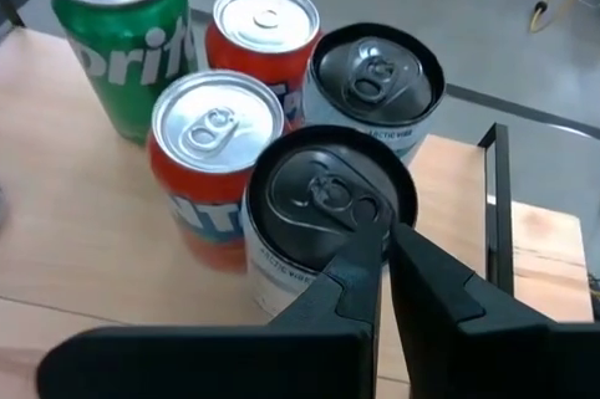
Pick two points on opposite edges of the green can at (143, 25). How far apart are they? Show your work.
Physical span ≈ 6.7 cm
Opposite edges: (77, 59), (188, 2)
Span in the image = √((188 − 77)² + (59 − 2)²) = 125 px
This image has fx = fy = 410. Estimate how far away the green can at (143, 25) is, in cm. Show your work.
Distance from the camera = focal length × physical span / span in the image = 410 × 6.7 / 125 = 22.0 cm
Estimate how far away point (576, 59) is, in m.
2.067
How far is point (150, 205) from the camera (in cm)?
27.4
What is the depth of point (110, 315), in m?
0.238
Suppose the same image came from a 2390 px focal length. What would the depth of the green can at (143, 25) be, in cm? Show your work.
Distance from the camera = focal length × physical span / span in the image = 2390 × 6.7 / 125 = 128.1 cm
